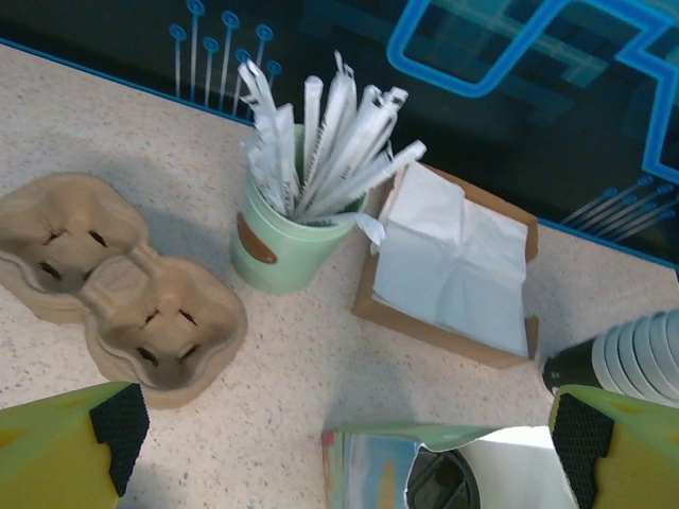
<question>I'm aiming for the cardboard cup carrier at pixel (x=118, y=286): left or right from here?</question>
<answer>left</answer>
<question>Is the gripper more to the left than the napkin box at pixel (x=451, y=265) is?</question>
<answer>yes</answer>
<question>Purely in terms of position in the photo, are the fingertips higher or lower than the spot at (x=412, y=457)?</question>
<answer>higher</answer>
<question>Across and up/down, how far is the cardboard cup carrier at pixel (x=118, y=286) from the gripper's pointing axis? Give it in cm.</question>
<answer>left 17.8, then down 9.6</answer>
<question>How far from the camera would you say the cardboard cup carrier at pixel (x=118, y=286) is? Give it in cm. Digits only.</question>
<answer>32.0</answer>
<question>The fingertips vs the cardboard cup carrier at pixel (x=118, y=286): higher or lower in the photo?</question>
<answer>lower</answer>
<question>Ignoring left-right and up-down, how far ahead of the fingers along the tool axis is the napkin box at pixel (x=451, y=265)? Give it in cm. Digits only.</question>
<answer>37.1</answer>
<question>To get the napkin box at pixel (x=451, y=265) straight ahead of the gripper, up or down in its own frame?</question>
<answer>down</answer>
